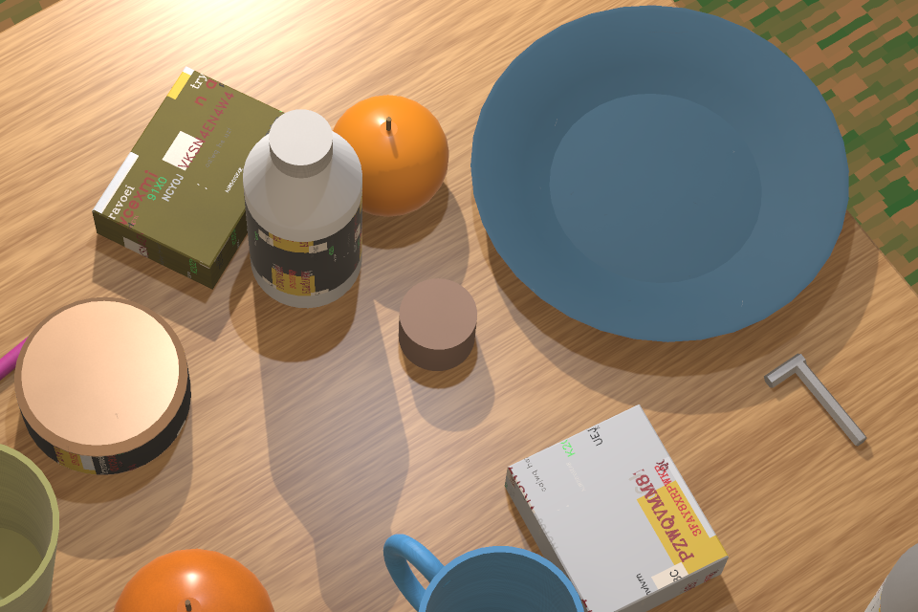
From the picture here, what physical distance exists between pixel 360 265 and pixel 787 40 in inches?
36.07

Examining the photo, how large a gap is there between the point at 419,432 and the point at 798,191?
24.0 centimetres

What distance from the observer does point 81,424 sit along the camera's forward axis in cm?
116.6

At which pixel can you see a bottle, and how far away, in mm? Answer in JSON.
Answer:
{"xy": [304, 211], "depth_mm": 1146}

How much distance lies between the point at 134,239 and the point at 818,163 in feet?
1.18

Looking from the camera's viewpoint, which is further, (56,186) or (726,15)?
(726,15)

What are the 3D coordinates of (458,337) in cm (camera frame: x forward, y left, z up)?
(120.1, 0.0, -1.6)

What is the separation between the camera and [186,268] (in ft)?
4.03

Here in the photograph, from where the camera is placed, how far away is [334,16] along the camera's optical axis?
1.31m

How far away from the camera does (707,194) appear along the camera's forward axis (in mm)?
1266

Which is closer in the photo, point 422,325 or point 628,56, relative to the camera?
point 422,325

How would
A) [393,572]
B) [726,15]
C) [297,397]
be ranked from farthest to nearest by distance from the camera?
[726,15], [297,397], [393,572]

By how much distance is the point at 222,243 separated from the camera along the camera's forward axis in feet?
4.00

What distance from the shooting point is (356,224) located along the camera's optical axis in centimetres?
118.3

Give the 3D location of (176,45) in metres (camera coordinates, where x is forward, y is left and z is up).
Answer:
(1.296, 0.153, 0.141)

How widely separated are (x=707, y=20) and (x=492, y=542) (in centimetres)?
31.1

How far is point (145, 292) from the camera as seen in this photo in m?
1.24

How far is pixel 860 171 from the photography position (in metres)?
2.02
